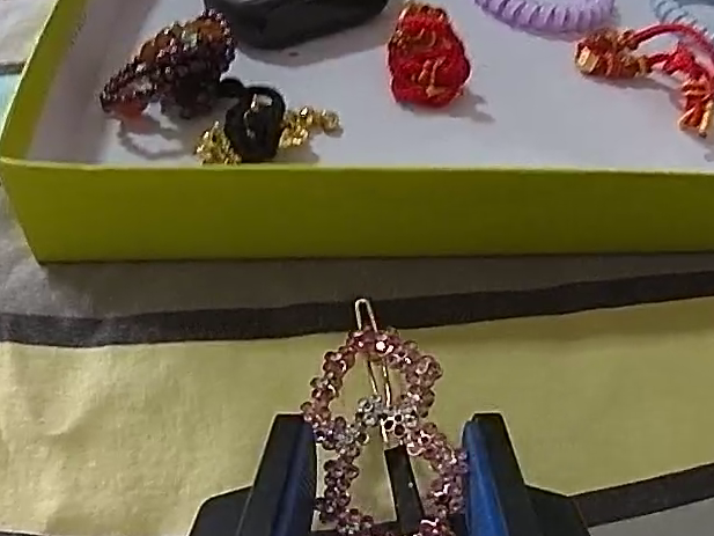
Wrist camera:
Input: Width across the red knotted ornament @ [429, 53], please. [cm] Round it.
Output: Approximately 2 centimeters.
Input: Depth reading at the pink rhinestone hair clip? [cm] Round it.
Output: Approximately 13 centimeters.
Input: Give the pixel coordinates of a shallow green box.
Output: [492, 205]
